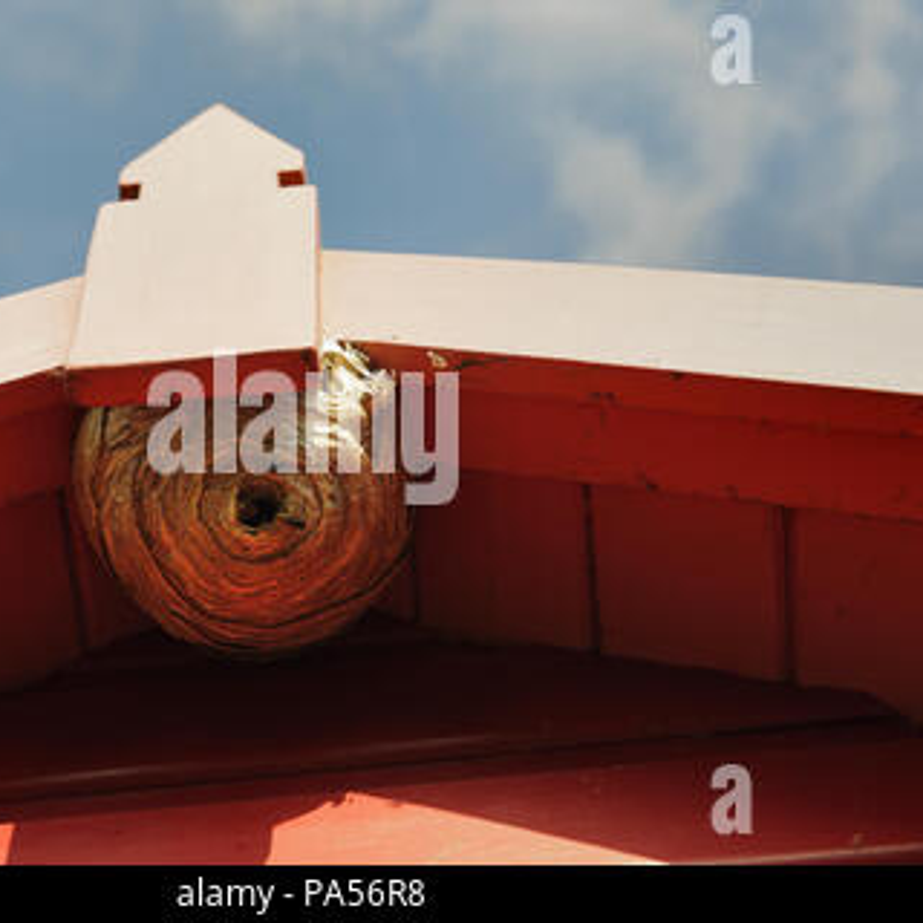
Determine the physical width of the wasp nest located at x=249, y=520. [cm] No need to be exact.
23 centimeters
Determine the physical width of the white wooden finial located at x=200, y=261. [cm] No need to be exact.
18 centimeters
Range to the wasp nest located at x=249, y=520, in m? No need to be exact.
1.37 meters
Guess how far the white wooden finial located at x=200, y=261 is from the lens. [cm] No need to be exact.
139 centimeters
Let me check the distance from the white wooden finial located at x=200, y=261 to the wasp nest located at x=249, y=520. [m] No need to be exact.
0.19 meters
